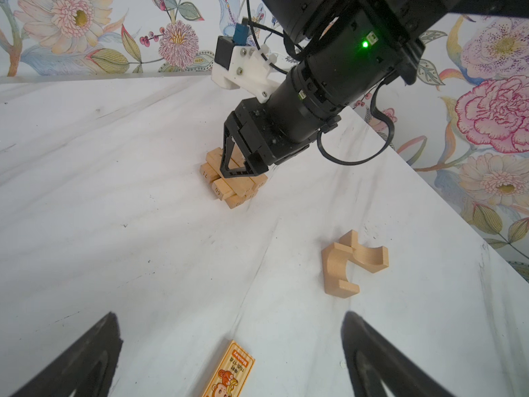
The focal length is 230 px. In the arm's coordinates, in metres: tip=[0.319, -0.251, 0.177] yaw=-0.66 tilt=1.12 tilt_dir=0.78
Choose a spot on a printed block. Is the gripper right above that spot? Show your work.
Printed block: at (226, 375)
Going straight down, the gripper lands at: (184, 358)
Gap right in the picture ≈ 0.040 m
Gap up in the picture ≈ -0.013 m
Picture right, in the arm's axes = (cos(yaw), sin(yaw)) = (cos(-0.66), sin(-0.66)) = (0.790, -0.613)
Picture up, in the arm's axes = (-sin(yaw), cos(yaw)) = (0.613, 0.790)
Move = gap right · picture right + gap up · picture up = 0.040 · (0.790, -0.613) + (-0.013) · (0.613, 0.790) = (0.024, -0.035) m
Target = tip + move = (0.319, -0.251) + (0.024, -0.035) = (0.343, -0.286) m
Distance to move = √(0.024² + (-0.035)²) = 0.042 m
Lined up (within 0.02 m)? 0.042 ≥ 0.02, so no
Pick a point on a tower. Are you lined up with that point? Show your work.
Tower: at (233, 187)
Going straight down, the gripper lands at: (184, 358)
Gap right in the picture ≈ 0.041 m
Gap up in the picture ≈ 0.180 m
Picture right, in the arm's axes = (cos(yaw), sin(yaw)) = (cos(-0.66), sin(-0.66)) = (0.790, -0.613)
Picture up, in the arm's axes = (-sin(yaw), cos(yaw)) = (0.613, 0.790)
Move = gap right · picture right + gap up · picture up = 0.041 · (0.790, -0.613) + 0.180 · (0.613, 0.790) = (0.143, 0.117) m
Target = tip + move = (0.319, -0.251) + (0.143, 0.117) = (0.462, -0.134) m
Distance to move = √(0.143² + 0.117²) = 0.185 m
Lined up (within 0.02 m)? 0.185 ≥ 0.02, so no
